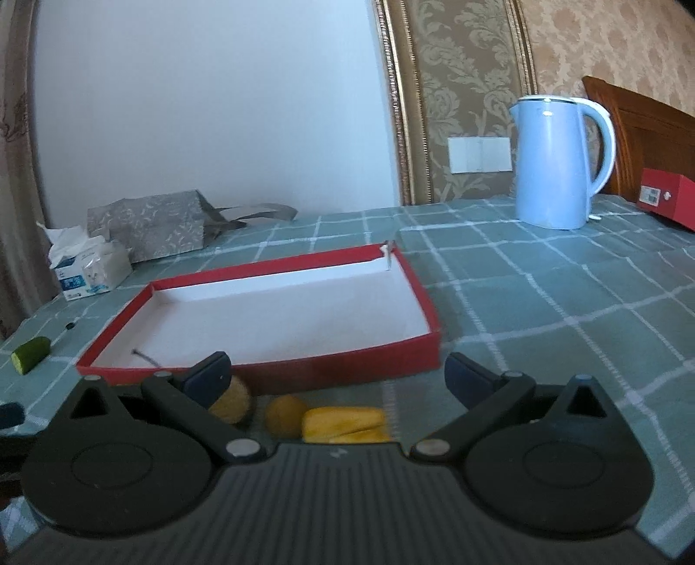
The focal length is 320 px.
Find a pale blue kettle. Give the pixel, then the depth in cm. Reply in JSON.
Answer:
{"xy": [560, 163], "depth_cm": 42.7}

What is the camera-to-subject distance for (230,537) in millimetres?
33

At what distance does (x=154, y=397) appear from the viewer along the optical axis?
73 mm

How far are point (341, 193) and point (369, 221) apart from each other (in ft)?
0.888

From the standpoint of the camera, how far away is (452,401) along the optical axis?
0.195 m

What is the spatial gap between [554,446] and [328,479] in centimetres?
4.6

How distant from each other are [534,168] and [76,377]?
2.371 feet

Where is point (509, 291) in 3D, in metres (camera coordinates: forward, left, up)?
(0.309, -0.182, -0.016)

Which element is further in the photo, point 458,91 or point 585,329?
point 458,91

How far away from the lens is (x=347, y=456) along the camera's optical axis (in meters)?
0.054

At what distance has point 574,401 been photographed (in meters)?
0.066

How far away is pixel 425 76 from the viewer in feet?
2.107

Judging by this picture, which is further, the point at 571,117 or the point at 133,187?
the point at 133,187

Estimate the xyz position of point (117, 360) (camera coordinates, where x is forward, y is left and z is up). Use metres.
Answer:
(0.279, 0.233, -0.089)

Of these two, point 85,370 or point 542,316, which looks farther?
point 542,316

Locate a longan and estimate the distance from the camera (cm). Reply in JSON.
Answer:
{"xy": [285, 415], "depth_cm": 18.0}

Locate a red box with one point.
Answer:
[669,200]

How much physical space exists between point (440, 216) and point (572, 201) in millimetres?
256

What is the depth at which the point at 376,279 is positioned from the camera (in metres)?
0.368

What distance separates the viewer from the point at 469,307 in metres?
0.295
